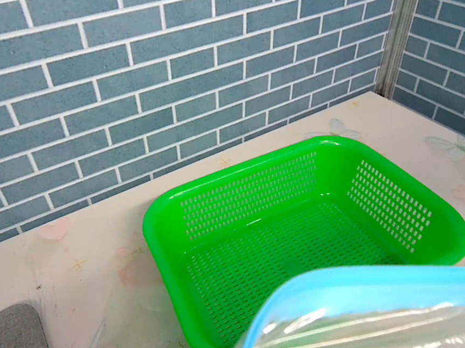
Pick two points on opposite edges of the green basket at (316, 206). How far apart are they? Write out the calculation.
Actual span ≈ 35.8 cm
Edges: (166, 287), (419, 182)
Span in pixels = √((419 - 166)² + (287 - 182)²) = 274 px
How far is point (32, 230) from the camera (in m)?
0.612
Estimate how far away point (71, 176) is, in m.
0.619
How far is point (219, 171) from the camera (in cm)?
53.8
